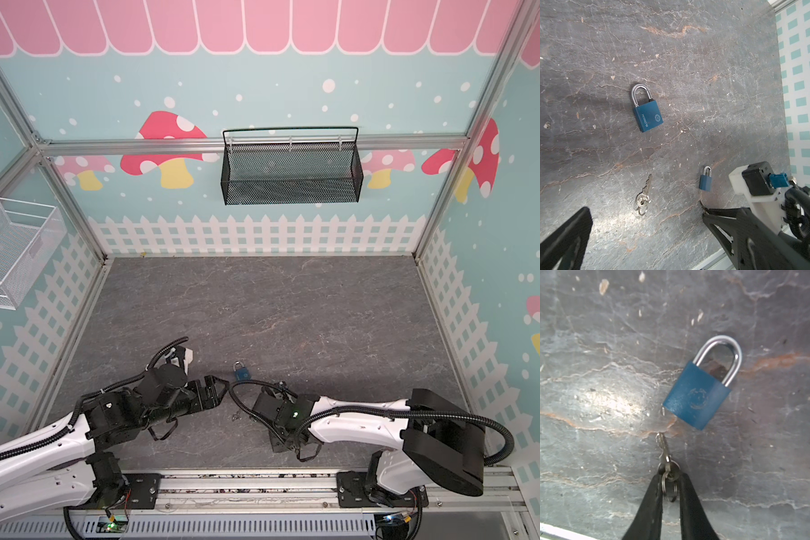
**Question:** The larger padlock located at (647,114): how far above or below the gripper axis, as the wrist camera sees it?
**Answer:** 11 millimeters up

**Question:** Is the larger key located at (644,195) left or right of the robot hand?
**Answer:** left

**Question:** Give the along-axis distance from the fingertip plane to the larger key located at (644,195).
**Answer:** 92 millimeters

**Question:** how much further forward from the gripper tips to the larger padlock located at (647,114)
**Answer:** 140 millimeters

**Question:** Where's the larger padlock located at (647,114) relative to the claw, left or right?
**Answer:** left

